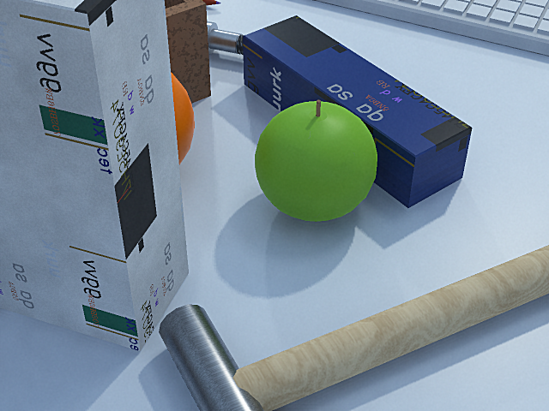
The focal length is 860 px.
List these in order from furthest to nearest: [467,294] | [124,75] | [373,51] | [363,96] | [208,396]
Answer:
1. [373,51]
2. [363,96]
3. [467,294]
4. [208,396]
5. [124,75]

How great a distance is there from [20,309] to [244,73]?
0.25m

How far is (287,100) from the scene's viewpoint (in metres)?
0.60

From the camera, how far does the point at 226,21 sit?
0.71m

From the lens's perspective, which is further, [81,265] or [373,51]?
[373,51]

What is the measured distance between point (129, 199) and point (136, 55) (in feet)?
0.22

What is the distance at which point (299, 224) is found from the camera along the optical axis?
0.53 m

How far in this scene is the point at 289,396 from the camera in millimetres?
417

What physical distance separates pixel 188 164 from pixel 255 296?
12.6 centimetres

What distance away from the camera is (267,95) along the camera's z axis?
62.2 cm

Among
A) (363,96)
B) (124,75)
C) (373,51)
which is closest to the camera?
(124,75)

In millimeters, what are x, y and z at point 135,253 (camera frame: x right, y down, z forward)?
(-67, 23, 418)

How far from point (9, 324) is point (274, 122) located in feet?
0.61

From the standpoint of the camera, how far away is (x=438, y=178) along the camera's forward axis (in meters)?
0.54

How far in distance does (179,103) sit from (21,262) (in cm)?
14.1

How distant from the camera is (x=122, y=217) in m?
0.39

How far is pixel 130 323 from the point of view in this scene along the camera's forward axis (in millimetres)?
442

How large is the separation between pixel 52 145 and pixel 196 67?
247 mm

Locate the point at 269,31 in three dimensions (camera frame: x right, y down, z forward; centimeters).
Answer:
(-0.3, -12.5, 61.9)

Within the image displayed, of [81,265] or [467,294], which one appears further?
[467,294]

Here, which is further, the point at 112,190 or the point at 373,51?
the point at 373,51

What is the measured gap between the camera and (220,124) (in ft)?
1.99

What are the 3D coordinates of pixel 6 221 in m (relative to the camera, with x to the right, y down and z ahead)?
(-0.131, 0.008, 0.424)
